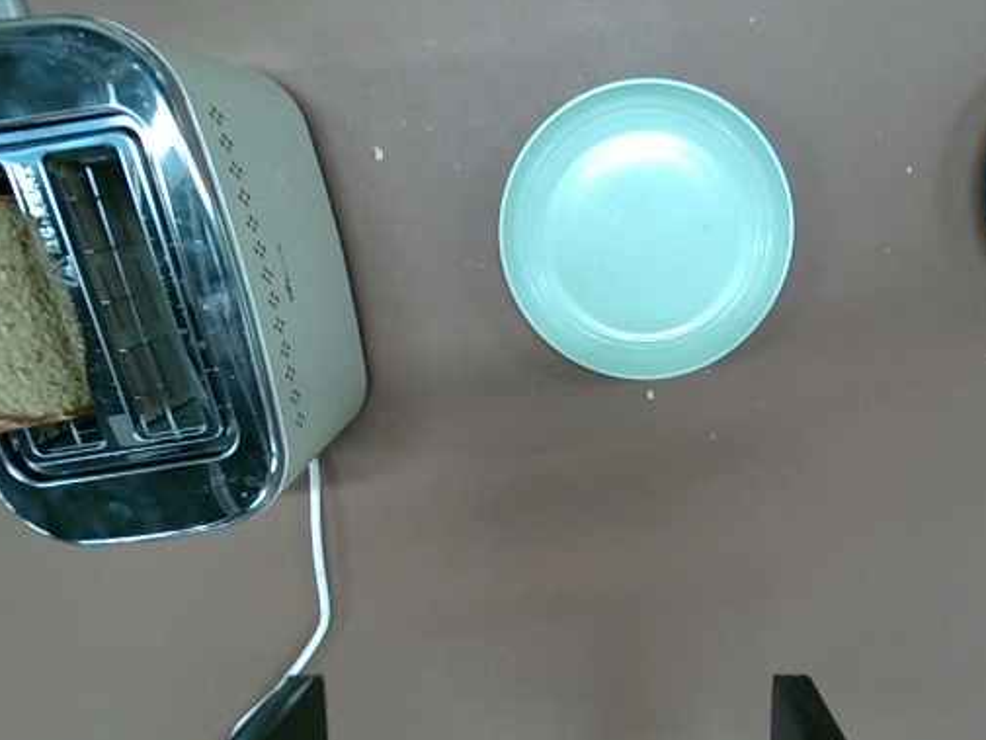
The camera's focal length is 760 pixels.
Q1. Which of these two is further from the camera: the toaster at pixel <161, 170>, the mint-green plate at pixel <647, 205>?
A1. The mint-green plate is further.

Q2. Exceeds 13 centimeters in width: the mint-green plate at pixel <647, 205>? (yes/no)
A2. yes

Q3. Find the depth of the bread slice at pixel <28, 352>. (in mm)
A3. 357 millimeters or so.

